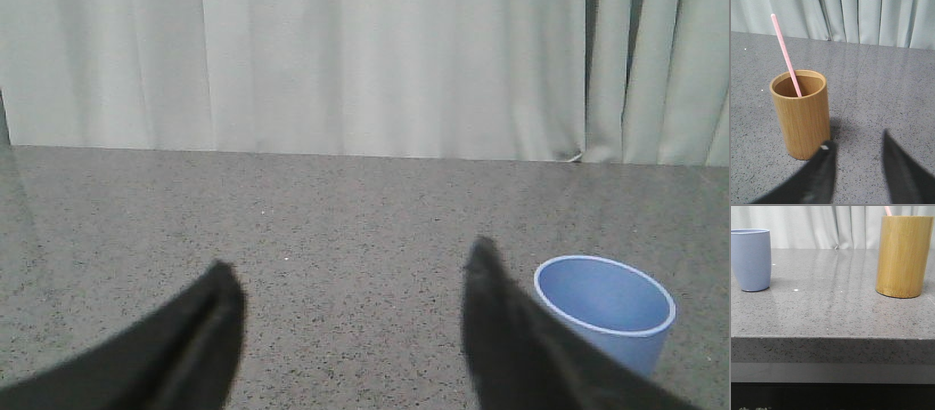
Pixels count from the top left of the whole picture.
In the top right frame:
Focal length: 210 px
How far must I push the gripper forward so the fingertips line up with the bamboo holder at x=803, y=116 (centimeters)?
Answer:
17.4
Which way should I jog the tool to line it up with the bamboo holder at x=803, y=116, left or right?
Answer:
left
